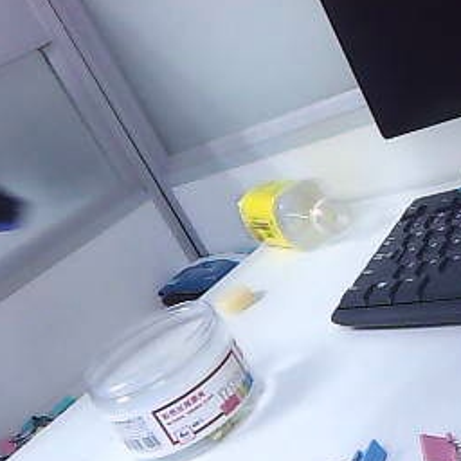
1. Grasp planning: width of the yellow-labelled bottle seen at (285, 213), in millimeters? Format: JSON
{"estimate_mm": 60}
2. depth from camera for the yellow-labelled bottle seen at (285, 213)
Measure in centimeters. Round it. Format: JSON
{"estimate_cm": 74}
